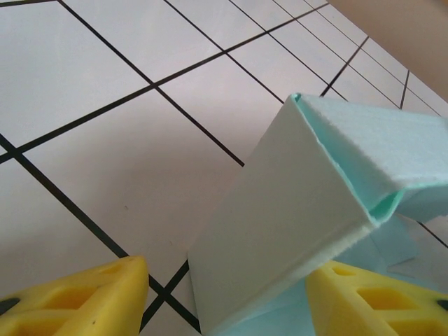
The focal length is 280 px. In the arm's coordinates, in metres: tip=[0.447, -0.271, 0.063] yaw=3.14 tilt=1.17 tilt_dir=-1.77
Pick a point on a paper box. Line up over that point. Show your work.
Paper box: at (301, 203)
Going straight down, the gripper lands at: (180, 302)
Offset right in the image ≈ 0.004 m
Offset up in the image ≈ 0.008 m
Image right, in the arm's axes = (cos(yaw), sin(yaw)) = (cos(3.14), sin(3.14)) = (-1.000, 0.002)
Image up, in the arm's axes = (-sin(yaw), cos(yaw)) = (-0.002, -1.000)
Move = offset right × image right + offset up × image up = 0.004 × (-1.000, 0.002) + 0.008 × (-0.002, -1.000) = (-0.004, -0.008) m
New position = tip + move = (0.447, -0.271) + (-0.004, -0.008) = (0.443, -0.279) m
Length of the move = √((-0.004)² + (-0.008)²) = 0.009 m
Lined up before the move (within 0.02 m)? 0.009 < 0.02, so yes
